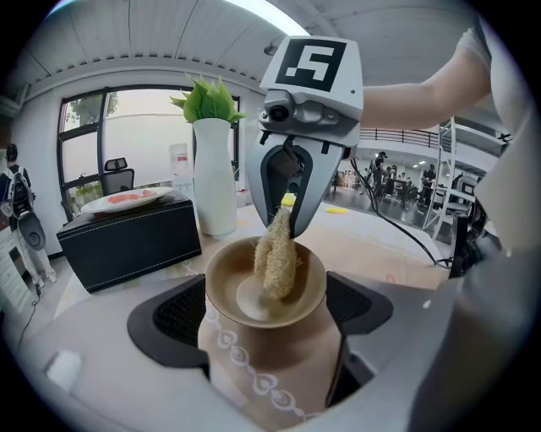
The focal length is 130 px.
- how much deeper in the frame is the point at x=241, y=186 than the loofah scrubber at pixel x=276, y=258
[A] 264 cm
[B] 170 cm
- A
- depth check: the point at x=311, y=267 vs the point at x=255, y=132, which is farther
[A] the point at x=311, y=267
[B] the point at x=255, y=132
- B
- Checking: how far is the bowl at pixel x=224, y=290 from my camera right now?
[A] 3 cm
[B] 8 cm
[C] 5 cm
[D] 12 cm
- D
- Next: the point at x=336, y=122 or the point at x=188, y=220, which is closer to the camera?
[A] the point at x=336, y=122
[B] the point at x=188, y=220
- A
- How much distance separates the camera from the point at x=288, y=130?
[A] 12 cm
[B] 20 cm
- A
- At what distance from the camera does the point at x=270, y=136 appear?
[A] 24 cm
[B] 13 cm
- B
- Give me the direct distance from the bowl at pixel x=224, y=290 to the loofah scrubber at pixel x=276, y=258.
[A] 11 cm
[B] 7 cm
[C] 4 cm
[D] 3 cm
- B
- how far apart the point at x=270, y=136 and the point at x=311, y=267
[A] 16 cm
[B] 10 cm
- A
